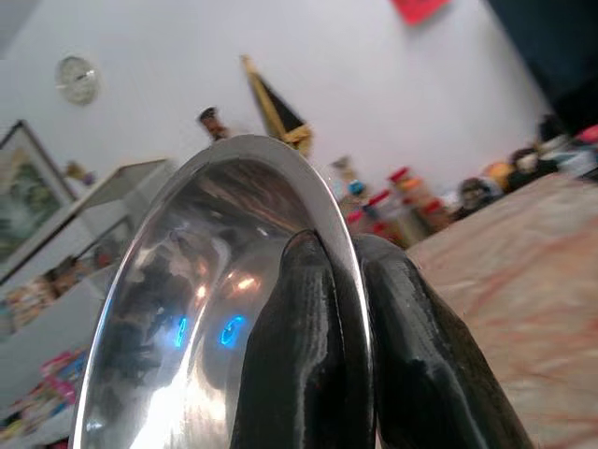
**Work out how far point (98, 392) is from point (189, 300). Answer in mm.**
56

**Work out how far point (528, 304) is from point (184, 403). Answer in mm.**
478

**Work out how far point (194, 206) is from point (538, 194). Answer in mm.**
936

**Need to know how much deeper point (528, 304) is than point (184, 403). Answer in mm.**
315

**How far is point (189, 300) from me, looking through this camera, in mm?**
191

**Is point (538, 194) at a shallower depth than point (98, 392)? (yes/no)**
no

